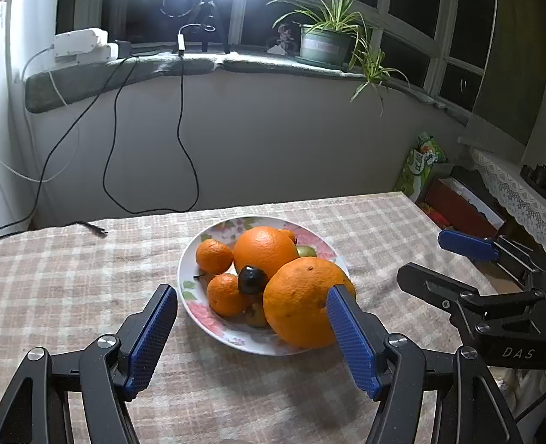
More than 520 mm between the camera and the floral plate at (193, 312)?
No.
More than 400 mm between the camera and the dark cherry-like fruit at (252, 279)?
No.
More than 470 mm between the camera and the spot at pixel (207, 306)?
No.
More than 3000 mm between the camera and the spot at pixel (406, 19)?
No.
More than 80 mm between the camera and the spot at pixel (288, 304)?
Yes.
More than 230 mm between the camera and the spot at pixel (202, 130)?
Yes.
